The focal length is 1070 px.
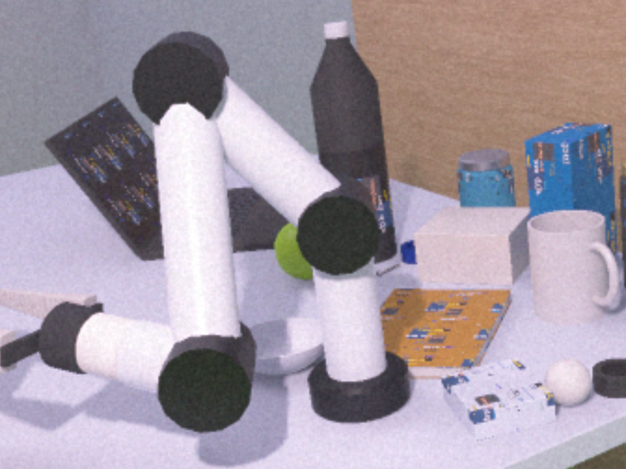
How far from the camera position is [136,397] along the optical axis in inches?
43.80

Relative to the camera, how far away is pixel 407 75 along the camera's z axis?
2.376 meters

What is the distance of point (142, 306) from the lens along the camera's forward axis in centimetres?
137.7

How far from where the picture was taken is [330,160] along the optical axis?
4.520 ft

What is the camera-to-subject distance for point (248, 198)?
177.3 centimetres

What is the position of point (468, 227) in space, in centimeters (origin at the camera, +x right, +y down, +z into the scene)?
(18.9, -0.8, 129.3)

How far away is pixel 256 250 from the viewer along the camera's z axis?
1.534m

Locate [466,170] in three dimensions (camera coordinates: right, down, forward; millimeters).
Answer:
(205, -86, 1420)

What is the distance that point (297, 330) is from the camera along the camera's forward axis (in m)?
1.171

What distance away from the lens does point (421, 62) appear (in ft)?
7.566

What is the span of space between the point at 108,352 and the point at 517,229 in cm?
57.0
